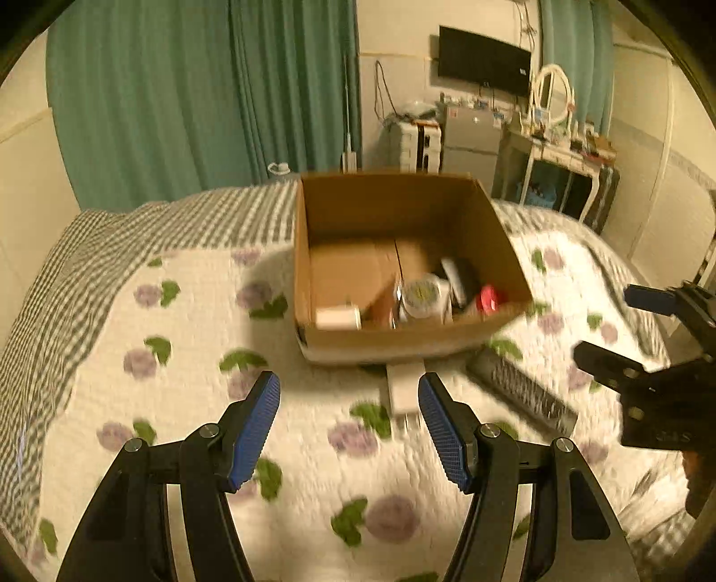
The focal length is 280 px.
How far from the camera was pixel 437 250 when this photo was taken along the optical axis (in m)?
0.361

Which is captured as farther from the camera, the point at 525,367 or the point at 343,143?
the point at 343,143

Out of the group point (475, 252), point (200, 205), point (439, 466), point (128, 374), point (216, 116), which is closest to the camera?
point (439, 466)

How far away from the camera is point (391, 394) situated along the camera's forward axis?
0.254 metres

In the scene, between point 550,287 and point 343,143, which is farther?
point 343,143

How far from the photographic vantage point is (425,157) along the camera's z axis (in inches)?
59.21

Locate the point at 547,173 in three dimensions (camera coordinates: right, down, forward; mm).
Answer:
(1637, -1085, 1608)

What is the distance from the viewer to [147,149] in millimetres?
848

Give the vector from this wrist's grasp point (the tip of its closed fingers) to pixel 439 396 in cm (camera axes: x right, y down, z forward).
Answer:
(3.4, -0.1, -3.7)

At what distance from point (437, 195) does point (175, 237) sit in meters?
0.417

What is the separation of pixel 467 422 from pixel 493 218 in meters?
0.262

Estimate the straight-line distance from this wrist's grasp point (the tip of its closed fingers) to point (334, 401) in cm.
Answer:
14.3

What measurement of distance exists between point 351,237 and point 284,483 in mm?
308

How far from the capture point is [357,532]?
16.9 centimetres

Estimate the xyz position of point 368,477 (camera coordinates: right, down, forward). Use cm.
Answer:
(1.9, 15.0, 20.8)

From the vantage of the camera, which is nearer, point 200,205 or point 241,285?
point 241,285

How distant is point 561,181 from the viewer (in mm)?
1638

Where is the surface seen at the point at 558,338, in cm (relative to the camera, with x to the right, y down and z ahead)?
(27.3, 4.1, 27.9)

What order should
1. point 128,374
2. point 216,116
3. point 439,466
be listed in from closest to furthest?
point 439,466, point 128,374, point 216,116

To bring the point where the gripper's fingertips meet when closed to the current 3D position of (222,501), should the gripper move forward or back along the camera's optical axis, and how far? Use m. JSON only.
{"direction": "back", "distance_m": 0.081}

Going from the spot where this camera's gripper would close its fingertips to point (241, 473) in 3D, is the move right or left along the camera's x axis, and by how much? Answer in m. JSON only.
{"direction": "left", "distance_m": 0.031}

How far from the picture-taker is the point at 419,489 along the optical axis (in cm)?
19.6

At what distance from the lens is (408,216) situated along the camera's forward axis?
1.148 feet

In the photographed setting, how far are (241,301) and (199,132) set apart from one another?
1525 mm

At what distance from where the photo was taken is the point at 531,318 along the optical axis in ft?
1.004

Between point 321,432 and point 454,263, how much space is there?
0.796 feet

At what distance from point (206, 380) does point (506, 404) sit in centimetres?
31.5
